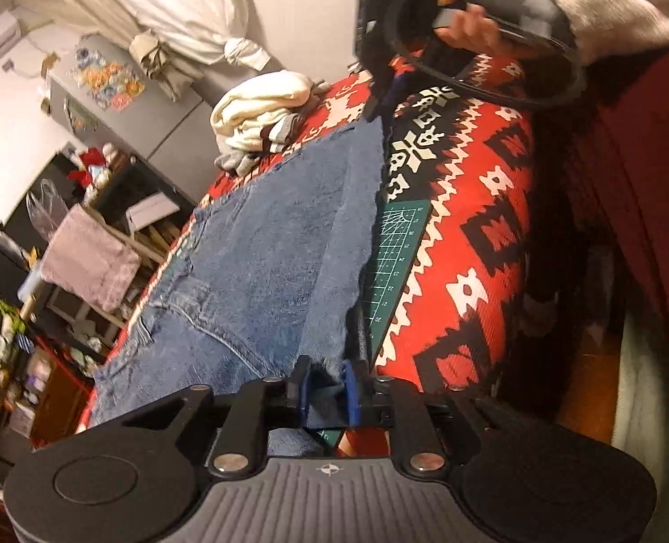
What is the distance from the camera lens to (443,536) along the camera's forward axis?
38 mm

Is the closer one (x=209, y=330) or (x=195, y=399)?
(x=195, y=399)

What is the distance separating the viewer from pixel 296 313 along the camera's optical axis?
0.217 m

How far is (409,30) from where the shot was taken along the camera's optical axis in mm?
208

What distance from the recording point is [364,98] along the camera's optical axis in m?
0.405

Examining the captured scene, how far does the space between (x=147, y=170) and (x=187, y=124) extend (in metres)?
0.339

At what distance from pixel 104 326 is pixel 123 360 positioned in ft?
5.390

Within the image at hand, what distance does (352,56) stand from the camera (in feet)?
4.029

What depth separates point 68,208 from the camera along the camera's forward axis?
142.3 centimetres

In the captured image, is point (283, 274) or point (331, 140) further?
point (331, 140)

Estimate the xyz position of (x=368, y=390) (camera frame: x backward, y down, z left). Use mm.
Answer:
(-108, 40, -12)

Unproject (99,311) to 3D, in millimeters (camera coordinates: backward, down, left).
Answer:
(-1127, 153, 973)

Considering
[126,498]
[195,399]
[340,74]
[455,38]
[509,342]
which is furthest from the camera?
[340,74]

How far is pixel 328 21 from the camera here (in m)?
1.095

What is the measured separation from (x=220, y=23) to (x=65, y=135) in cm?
132.0

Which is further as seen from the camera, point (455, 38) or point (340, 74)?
point (340, 74)

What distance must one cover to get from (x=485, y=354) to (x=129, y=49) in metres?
1.950

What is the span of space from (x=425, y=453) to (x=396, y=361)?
10.5 centimetres

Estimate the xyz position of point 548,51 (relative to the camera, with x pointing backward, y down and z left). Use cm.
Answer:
(-14.1, -13.8, -13.2)

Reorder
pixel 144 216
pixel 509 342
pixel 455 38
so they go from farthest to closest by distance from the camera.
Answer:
pixel 144 216, pixel 455 38, pixel 509 342

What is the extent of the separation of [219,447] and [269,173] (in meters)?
0.383

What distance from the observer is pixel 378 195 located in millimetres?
246

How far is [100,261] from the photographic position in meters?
1.055
